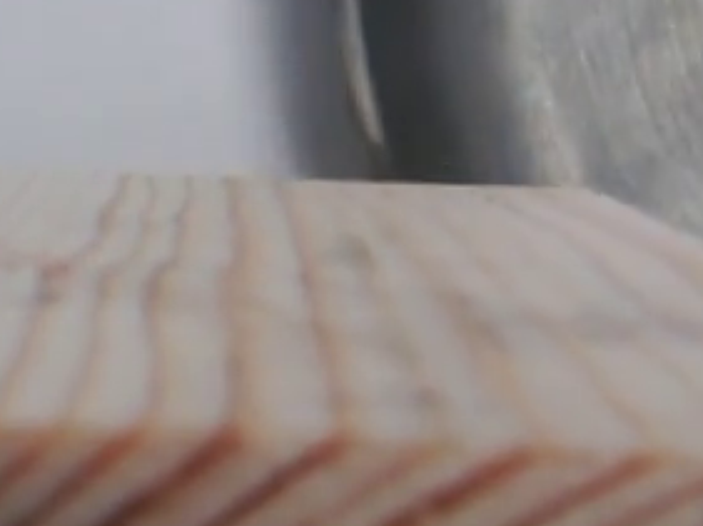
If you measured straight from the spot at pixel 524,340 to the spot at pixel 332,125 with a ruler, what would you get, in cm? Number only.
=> 10.4
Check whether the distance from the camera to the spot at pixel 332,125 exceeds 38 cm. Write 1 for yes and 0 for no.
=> 0
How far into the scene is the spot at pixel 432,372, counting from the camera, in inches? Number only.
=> 2.6
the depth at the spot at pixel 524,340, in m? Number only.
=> 0.072
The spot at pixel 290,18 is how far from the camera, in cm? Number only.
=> 16.9
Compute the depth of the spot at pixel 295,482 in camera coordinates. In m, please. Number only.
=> 0.054
